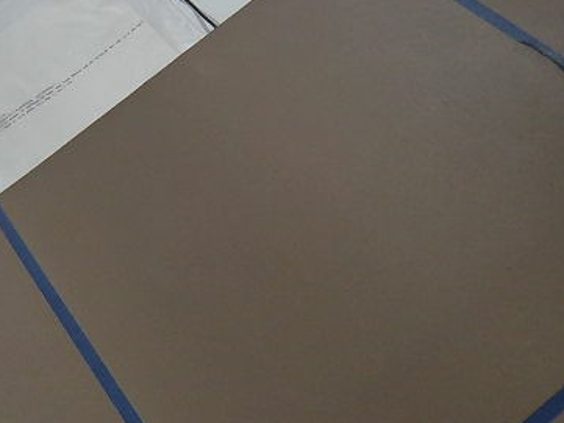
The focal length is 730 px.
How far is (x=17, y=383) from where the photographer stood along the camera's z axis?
1.683 ft

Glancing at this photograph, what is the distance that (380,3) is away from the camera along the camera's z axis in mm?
616

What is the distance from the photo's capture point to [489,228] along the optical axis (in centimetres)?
50.9

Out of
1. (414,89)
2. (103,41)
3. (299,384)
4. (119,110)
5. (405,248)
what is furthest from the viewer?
(103,41)

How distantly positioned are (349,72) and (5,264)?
314 millimetres

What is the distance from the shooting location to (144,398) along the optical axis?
493mm

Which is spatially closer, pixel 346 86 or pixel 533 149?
pixel 533 149

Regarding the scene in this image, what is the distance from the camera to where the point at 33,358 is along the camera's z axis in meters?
0.520

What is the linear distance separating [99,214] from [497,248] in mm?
296

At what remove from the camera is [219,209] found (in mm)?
552

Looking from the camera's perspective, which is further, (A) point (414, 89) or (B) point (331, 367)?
(A) point (414, 89)

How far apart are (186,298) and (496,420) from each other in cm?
21.9

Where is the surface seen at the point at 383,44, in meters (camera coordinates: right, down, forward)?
(0.080, -0.133, 0.596)

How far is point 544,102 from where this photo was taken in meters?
0.547

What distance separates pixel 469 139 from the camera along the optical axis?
54.3cm

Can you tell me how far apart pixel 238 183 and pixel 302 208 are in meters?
0.056

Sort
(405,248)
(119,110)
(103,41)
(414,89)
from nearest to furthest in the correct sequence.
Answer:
(405,248) < (414,89) < (119,110) < (103,41)

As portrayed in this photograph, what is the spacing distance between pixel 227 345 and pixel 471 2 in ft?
1.094

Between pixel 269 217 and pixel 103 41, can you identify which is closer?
pixel 269 217

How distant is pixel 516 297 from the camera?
19.07 inches

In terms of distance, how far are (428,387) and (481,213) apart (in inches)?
5.04

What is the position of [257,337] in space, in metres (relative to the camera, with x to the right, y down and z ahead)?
(-0.017, 0.087, 0.500)

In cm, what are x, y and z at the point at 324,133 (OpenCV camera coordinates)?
(3.2, -6.0, 56.7)
